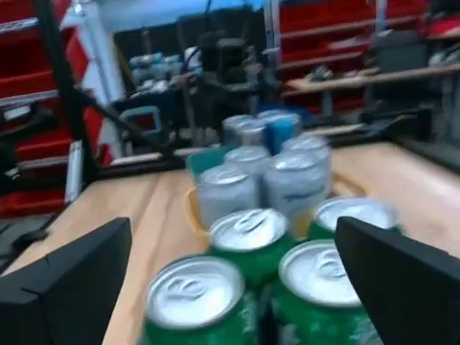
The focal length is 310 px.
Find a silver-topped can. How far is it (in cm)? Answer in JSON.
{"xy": [227, 187], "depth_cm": 30.8}
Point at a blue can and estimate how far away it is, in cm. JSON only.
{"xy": [283, 123], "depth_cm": 48.2}
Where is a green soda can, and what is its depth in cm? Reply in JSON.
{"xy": [199, 303], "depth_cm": 16.0}
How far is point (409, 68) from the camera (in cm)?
275.6
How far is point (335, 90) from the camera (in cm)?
302.8
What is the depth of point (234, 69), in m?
0.579
